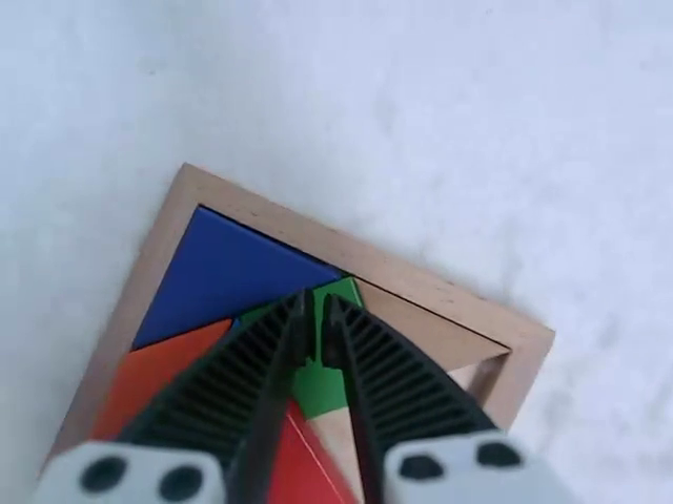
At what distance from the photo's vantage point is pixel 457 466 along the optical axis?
0.246 ft

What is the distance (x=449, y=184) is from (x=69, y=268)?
0.137m

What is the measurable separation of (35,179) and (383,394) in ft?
0.507

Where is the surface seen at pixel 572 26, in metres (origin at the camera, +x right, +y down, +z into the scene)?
(0.081, -0.074, 0.161)

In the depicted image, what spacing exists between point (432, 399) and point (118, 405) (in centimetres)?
11.6

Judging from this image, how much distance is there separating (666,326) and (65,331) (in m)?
0.198

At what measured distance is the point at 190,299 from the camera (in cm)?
16.0

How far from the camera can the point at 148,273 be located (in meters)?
0.164

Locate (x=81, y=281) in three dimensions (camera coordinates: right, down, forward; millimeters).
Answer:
(-89, 13, 171)

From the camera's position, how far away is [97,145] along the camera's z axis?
6.91 inches

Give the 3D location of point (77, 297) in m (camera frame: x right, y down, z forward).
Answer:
(-0.090, 0.019, 0.171)

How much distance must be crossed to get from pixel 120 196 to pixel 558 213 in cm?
15.0

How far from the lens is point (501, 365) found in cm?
15.0

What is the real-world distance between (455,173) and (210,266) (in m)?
0.088

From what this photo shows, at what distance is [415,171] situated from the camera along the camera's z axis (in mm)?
162

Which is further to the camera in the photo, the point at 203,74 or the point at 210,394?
the point at 203,74

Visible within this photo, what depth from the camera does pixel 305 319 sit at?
0.407ft

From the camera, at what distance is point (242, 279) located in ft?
0.517

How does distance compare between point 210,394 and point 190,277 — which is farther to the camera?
point 190,277

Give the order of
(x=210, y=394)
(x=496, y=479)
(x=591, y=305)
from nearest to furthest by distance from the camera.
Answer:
(x=496, y=479) → (x=210, y=394) → (x=591, y=305)

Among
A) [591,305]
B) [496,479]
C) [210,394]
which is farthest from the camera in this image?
[591,305]

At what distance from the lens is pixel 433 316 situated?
0.154 meters
